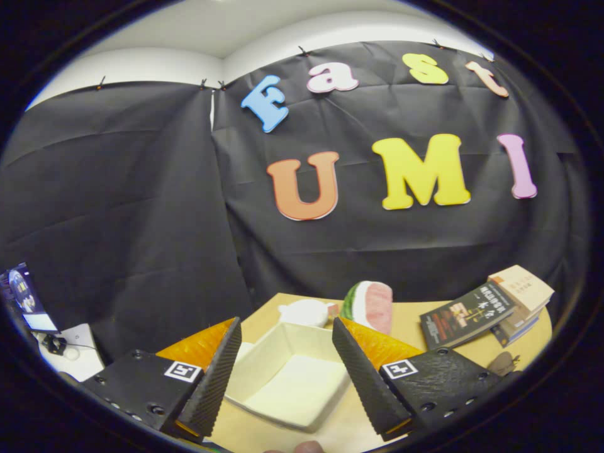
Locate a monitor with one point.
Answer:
[23,295]

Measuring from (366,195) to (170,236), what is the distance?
0.872 m

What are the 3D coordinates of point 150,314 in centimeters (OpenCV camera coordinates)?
(-68.3, 45.6, 63.4)

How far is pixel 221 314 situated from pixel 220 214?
61.3 cm

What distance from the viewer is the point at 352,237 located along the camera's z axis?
2.684 feet

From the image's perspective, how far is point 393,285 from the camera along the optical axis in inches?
30.03

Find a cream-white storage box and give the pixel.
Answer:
(287, 377)

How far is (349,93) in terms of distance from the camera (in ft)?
2.250

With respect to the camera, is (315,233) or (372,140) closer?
(372,140)

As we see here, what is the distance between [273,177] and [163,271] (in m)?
0.723

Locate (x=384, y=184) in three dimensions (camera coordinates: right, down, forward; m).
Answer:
(0.323, -0.188, 0.734)

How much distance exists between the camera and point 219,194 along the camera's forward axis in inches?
39.35

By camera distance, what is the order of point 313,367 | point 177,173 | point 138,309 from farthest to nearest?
point 177,173
point 138,309
point 313,367

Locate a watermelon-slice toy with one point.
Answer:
(371, 305)

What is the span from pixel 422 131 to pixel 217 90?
3.969 feet

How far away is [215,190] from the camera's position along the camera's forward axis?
982mm

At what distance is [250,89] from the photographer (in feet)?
2.854

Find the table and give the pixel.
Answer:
[406, 324]

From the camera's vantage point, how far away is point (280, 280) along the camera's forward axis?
1010 mm

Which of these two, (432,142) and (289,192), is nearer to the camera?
(432,142)

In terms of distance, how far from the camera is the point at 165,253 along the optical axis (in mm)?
751
